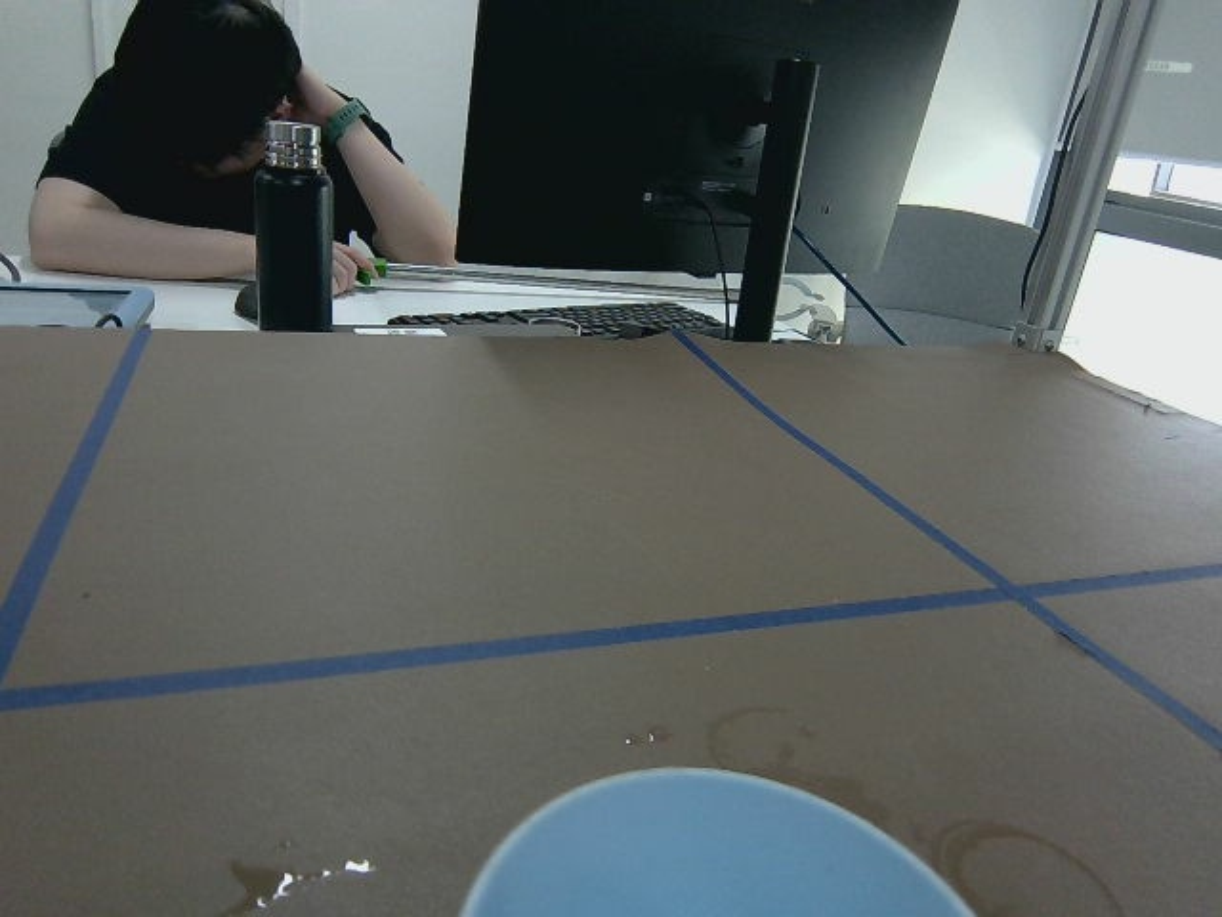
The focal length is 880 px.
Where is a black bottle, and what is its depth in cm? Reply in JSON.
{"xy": [294, 195], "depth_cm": 81.8}
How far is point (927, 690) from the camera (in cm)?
32.7
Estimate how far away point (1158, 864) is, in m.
0.259
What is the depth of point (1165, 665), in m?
0.363
